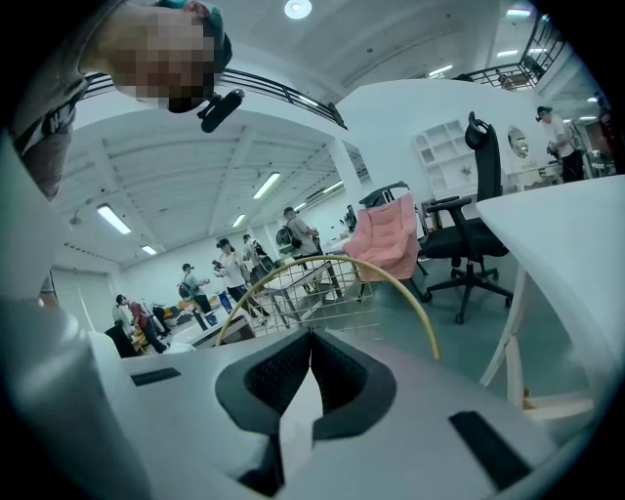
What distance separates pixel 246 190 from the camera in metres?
3.518

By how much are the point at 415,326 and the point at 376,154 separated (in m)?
3.287

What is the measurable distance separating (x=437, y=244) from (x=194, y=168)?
10.513 ft

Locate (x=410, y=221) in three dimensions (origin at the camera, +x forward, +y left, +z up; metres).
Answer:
(1.120, -0.829, 0.262)

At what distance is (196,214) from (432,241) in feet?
15.664

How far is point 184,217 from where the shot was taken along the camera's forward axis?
304.5 centimetres

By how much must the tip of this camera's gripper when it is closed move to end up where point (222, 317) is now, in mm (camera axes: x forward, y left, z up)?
(816, 670, -435)

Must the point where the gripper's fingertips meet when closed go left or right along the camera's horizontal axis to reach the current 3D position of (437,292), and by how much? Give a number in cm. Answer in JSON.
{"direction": "right", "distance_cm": 104.3}

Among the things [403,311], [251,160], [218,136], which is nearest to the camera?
[403,311]

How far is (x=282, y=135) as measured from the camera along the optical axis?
208.7cm

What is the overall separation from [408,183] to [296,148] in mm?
2377

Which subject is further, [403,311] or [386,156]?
[386,156]

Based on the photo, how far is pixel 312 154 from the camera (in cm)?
314.1

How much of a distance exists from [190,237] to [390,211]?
225.71 inches

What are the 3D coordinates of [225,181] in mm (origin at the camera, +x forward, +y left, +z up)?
(2497, 1775, 1404)

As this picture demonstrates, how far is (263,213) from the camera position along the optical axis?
486.0 cm

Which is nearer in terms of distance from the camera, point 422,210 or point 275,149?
point 422,210

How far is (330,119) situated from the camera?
2.804 meters

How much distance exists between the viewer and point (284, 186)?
4.157m

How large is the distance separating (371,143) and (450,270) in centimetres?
298.3

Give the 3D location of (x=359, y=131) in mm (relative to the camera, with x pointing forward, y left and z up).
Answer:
(2729, -1043, 2756)

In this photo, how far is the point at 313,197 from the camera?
16.417ft

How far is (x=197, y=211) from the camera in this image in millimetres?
3201

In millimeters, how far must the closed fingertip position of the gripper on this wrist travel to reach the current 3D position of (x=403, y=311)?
1234

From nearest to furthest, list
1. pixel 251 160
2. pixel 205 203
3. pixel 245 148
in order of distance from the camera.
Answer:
pixel 245 148 → pixel 251 160 → pixel 205 203

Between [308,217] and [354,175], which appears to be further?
[308,217]

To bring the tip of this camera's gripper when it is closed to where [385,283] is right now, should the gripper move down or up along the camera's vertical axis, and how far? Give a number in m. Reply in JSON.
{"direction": "down", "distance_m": 0.313}
